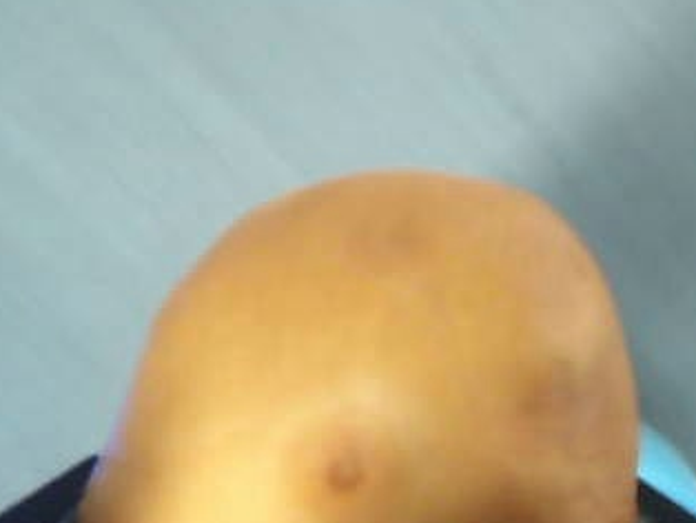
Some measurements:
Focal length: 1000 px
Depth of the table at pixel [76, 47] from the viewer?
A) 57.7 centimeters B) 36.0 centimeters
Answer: B) 36.0 centimeters
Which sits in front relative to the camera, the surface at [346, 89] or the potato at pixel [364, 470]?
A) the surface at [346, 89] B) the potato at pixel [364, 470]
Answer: B) the potato at pixel [364, 470]
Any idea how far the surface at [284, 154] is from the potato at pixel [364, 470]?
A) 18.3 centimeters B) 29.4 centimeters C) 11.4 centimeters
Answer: B) 29.4 centimeters
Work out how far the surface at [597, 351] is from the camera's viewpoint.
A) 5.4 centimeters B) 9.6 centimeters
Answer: B) 9.6 centimeters
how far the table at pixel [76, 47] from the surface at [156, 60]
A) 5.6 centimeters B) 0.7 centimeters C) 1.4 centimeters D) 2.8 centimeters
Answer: D) 2.8 centimeters
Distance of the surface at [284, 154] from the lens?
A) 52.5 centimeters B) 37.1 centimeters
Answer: B) 37.1 centimeters
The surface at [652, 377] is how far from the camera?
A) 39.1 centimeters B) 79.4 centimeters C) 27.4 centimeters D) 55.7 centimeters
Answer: A) 39.1 centimeters
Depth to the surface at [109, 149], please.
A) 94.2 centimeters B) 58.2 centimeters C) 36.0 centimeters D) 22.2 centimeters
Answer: C) 36.0 centimeters
